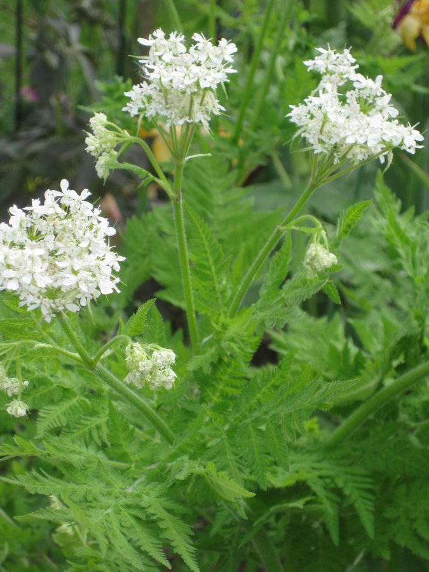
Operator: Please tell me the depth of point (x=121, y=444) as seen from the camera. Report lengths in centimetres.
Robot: about 39.7 cm
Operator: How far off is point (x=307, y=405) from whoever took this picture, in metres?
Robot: about 0.380 m
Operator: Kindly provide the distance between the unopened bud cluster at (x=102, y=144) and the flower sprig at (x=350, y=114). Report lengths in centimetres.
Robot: about 9.3 cm
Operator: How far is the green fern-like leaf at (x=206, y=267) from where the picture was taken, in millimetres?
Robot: about 431 mm
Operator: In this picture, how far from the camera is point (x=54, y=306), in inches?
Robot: about 13.5 in
